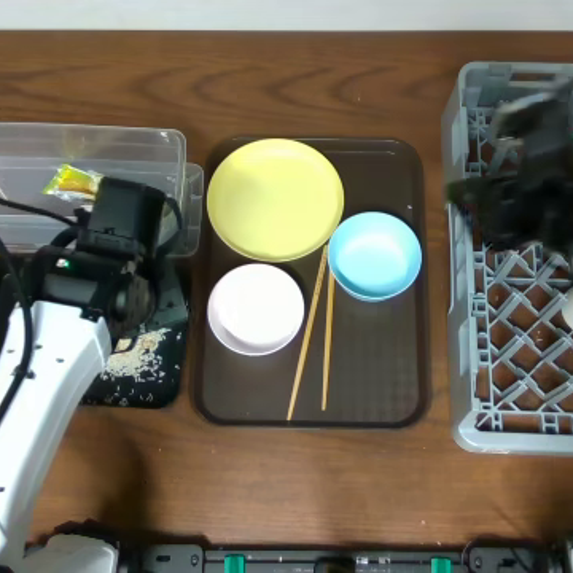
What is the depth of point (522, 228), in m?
0.654
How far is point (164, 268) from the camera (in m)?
0.718
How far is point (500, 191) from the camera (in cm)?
64.5
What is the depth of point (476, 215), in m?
0.675
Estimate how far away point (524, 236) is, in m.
0.670
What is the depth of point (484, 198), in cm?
65.2
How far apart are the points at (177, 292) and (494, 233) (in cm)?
30.6
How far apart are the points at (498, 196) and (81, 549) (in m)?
0.486
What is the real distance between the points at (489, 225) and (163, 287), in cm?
31.6
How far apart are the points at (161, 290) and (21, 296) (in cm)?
20.7
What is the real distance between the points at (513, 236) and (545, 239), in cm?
4.2
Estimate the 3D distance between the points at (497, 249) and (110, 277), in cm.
35.0
